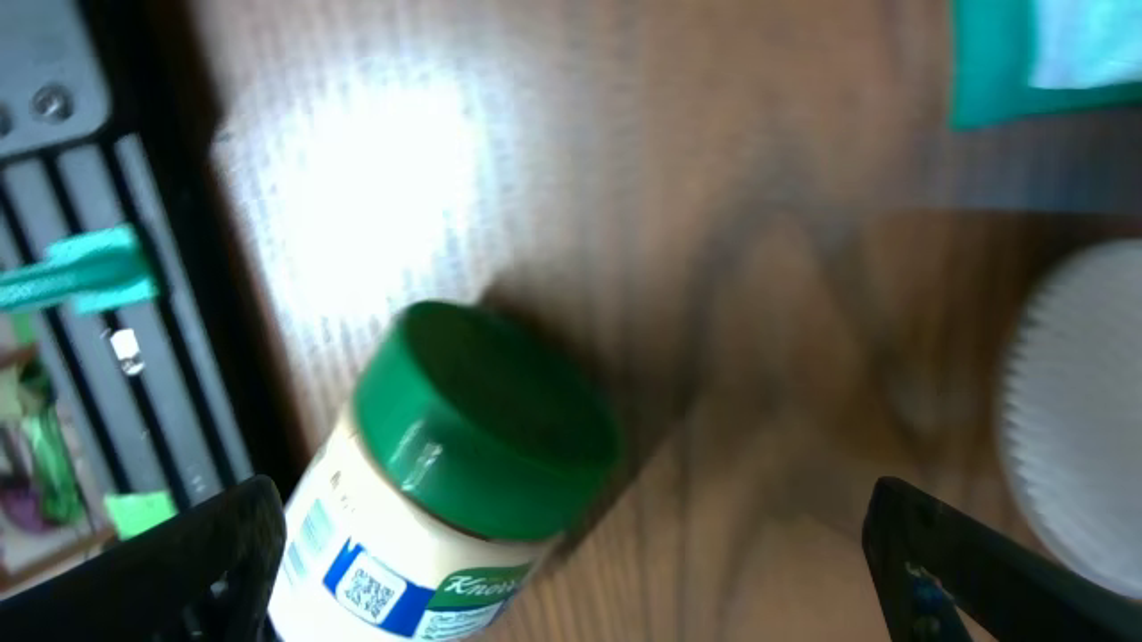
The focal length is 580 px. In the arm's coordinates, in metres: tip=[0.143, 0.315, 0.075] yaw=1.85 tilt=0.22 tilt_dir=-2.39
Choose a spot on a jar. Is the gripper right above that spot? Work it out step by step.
Jar: pixel (466, 460)
Spot straight below the gripper: (596, 367)
Offset right in the image: about -0.022 m
Offset up in the image: about -0.001 m
Image right, in the arm's axes = (cos(yaw), sin(yaw)) = (cos(1.85), sin(1.85)) = (-0.276, 0.961)
Image up, in the arm's axes = (-sin(yaw), cos(yaw)) = (-0.961, -0.276)
Move = offset right * image right + offset up * image up = -0.022 * (-0.276, 0.961) + (-0.001) * (-0.961, -0.276) = (0.007, -0.021) m
New position = tip + move = (0.143, 0.315) + (0.007, -0.021) = (0.150, 0.294) m
Length of the move = sqrt(0.007^2 + (-0.021)^2) = 0.022 m
Lined up (within 0.02 m)? 0.022 >= 0.02, so no
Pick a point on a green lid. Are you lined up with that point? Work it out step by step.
Green lid: pixel (489, 430)
Spot straight below the gripper: (596, 367)
Offset right in the image: about -0.019 m
Offset up in the image: about 0.003 m
Image right, in the arm's axes = (cos(yaw), sin(yaw)) = (cos(1.85), sin(1.85)) = (-0.276, 0.961)
Image up, in the arm's axes = (-sin(yaw), cos(yaw)) = (-0.961, -0.276)
Move = offset right * image right + offset up * image up = -0.019 * (-0.276, 0.961) + 0.003 * (-0.961, -0.276) = (0.002, -0.019) m
New position = tip + move = (0.143, 0.315) + (0.002, -0.019) = (0.145, 0.296) m
Length of the move = sqrt(0.002^2 + (-0.019)^2) = 0.019 m
Lined up (within 0.02 m)? 0.019 < 0.02, so yes
